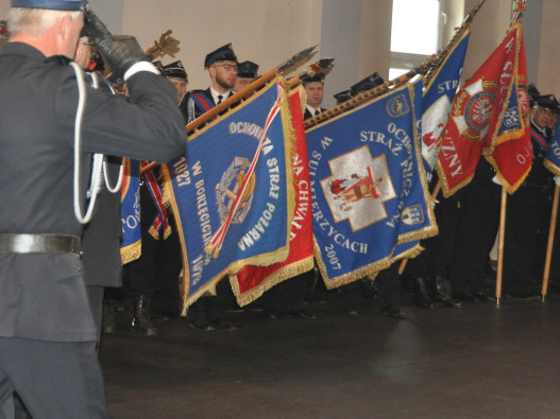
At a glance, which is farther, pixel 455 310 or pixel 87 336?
pixel 455 310

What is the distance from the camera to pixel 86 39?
10.7ft

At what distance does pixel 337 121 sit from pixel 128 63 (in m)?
4.30

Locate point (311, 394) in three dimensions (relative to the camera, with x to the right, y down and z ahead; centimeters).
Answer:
(14, 81, 503)

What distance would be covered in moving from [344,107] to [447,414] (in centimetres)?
253

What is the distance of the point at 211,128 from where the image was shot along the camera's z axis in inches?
224

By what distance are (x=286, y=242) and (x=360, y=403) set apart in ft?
3.67

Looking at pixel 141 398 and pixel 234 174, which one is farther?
pixel 234 174

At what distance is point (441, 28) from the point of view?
34.5 ft

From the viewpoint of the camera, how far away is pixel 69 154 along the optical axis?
7.91ft

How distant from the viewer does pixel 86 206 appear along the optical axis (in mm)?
2516

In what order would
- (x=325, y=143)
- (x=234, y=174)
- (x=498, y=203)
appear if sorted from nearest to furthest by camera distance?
(x=234, y=174), (x=325, y=143), (x=498, y=203)

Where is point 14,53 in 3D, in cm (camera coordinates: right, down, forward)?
(-59, -35, 246)

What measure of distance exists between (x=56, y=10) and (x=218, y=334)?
13.4 ft

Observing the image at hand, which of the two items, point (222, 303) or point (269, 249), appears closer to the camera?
point (269, 249)

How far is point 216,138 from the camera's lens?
18.7ft

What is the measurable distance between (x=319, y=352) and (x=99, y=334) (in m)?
3.00

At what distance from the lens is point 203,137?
5687 mm

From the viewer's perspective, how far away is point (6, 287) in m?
2.40

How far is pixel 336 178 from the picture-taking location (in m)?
6.74

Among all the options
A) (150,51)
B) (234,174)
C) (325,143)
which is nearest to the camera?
(150,51)

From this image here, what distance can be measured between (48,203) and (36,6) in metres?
0.44

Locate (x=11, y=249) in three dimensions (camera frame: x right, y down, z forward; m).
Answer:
(-0.58, 0.09, 2.42)
